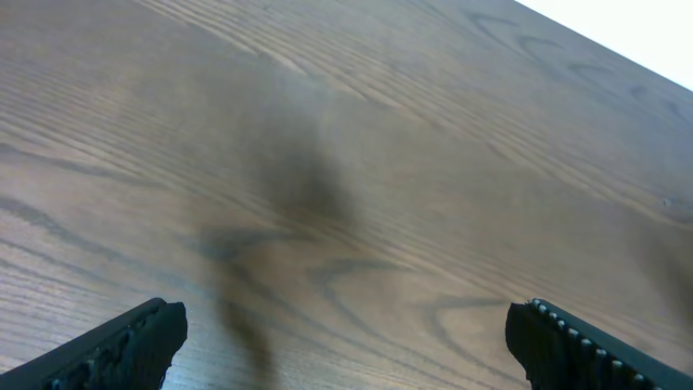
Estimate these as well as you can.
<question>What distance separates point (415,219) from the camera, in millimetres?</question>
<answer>I'd estimate 371 mm.</answer>
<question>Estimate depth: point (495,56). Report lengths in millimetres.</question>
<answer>522 mm, roughly.</answer>
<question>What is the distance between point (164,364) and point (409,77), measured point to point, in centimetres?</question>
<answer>Looks like 43 cm.</answer>
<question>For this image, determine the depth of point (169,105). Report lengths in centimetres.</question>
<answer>33 cm from the camera.</answer>
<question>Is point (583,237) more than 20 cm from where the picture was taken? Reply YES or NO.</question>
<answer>YES</answer>
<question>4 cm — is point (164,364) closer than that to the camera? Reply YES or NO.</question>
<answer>NO</answer>
